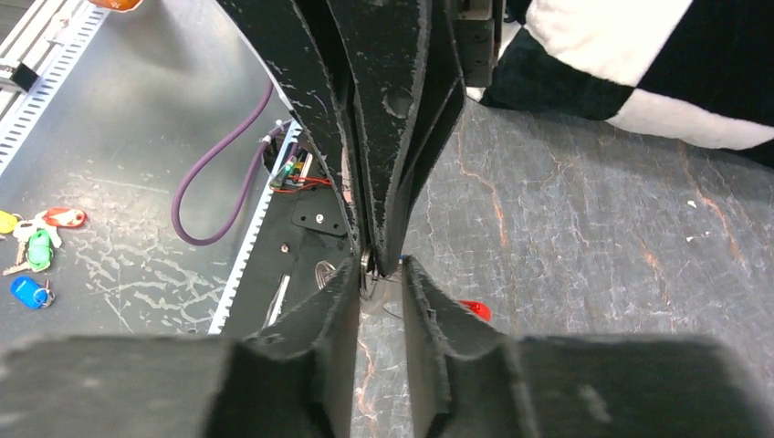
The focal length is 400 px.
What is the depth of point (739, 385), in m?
0.031
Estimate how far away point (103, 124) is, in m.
0.523
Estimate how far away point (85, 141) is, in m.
0.513
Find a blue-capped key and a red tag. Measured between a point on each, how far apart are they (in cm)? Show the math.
Blue-capped key: pixel (33, 294), depth: about 43.6 cm
Red tag: pixel (68, 218), depth: about 47.0 cm
Difference in the image plane: about 8.5 cm
Depth difference = 47.0 - 43.6 = 3.4 cm
Straight-line distance = sqrt(difference in the image plane^2 + depth difference^2) = sqrt(8.5^2 + 3.4^2) = 9.2 cm
